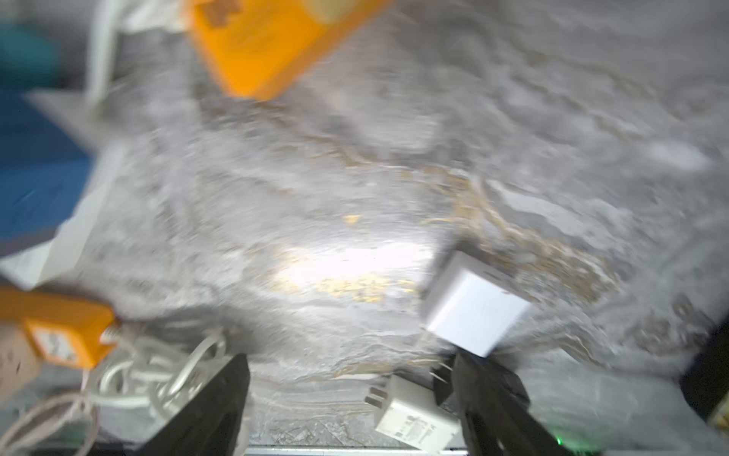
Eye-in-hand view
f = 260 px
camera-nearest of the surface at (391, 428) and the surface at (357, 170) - the surface at (357, 170)
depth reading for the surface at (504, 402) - 2.7 inches
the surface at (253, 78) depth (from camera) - 5.1 inches
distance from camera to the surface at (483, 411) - 2.9 inches
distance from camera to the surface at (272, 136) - 6.8 inches
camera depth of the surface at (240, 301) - 8.8 inches
